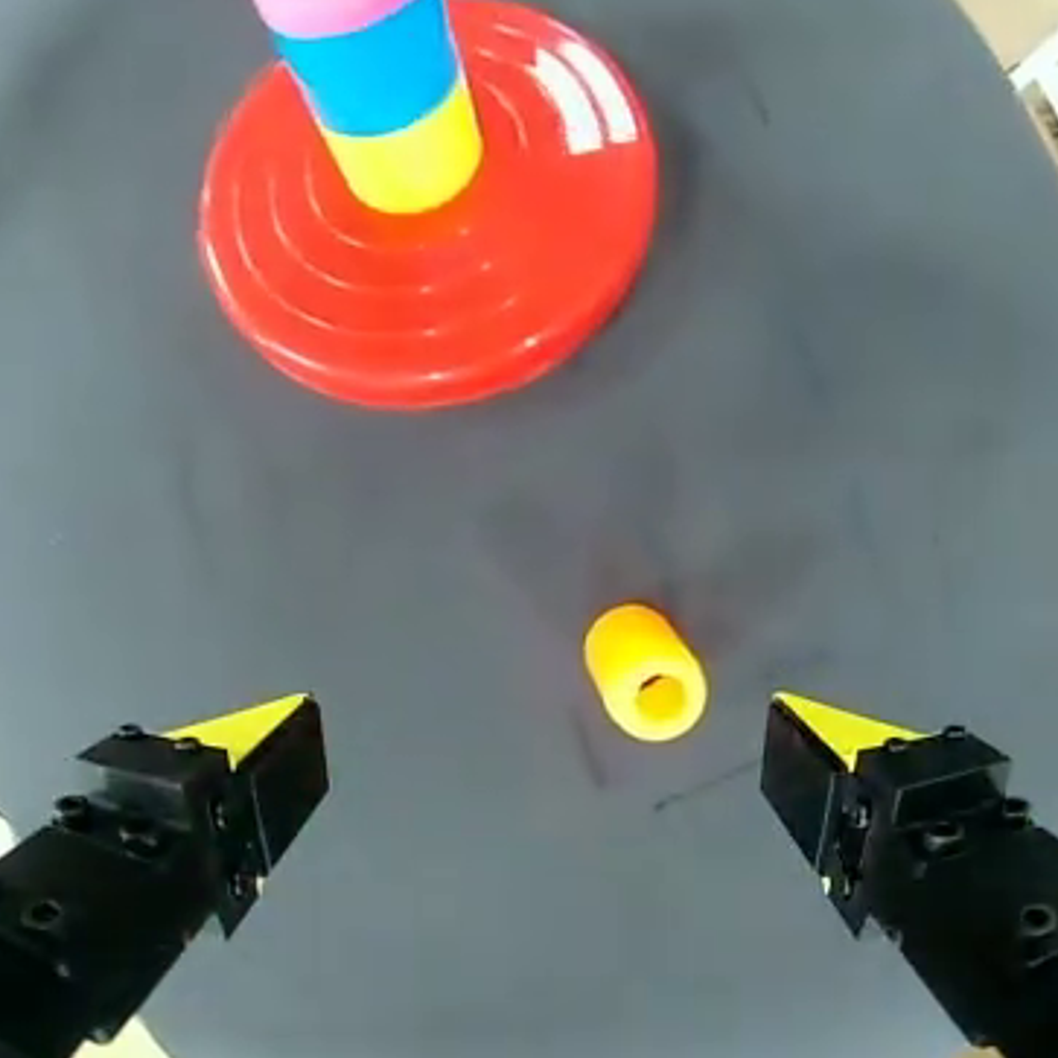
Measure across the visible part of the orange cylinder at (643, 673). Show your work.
True size: about 2.8 cm
Endpoints: (598, 696), (689, 650)
Apparent size = sqrt((689 - 598)^2 + (696 - 650)^2) = 102 px
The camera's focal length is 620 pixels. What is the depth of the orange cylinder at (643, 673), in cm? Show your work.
Depth = focal length * true size / apparent size = 620 * 2.8 / 102 = 17.0 cm
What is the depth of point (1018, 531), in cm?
21.5
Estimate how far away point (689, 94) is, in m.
0.211
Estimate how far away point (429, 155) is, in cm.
15.7
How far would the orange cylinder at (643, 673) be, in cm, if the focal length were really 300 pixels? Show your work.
Depth = focal length * true size / apparent size = 300 * 2.8 / 102 = 8.2 cm
